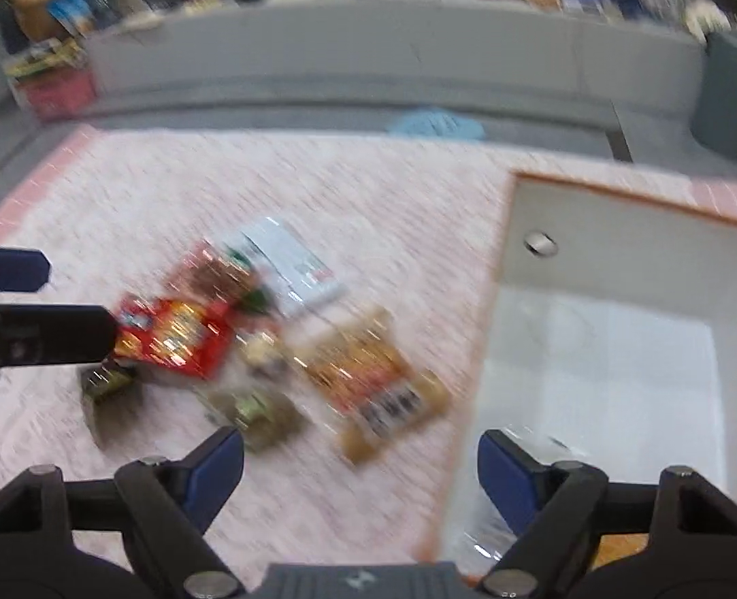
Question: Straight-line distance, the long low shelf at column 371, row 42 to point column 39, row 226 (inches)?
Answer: 53 inches

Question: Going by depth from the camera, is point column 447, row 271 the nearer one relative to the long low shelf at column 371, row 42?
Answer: yes

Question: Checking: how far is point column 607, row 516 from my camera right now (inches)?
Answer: 3 inches

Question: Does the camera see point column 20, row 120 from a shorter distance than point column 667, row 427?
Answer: no

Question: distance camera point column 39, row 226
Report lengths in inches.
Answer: 23 inches

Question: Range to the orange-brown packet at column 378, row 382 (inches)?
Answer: 14 inches

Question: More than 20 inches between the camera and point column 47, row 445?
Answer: no

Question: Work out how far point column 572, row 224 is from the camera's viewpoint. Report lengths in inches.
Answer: 15 inches

